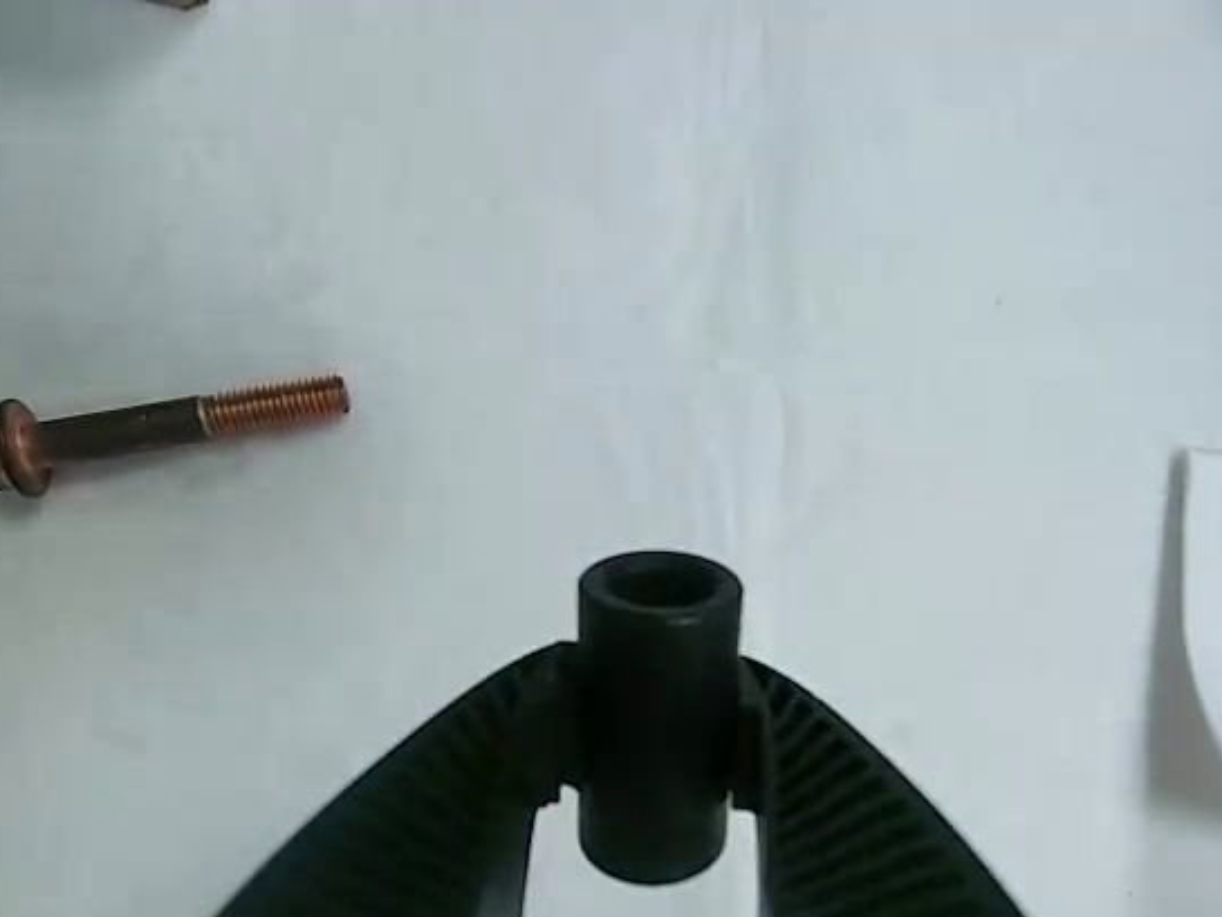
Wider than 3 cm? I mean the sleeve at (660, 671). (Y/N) N
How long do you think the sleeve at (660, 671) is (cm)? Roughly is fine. It's 4 cm long.
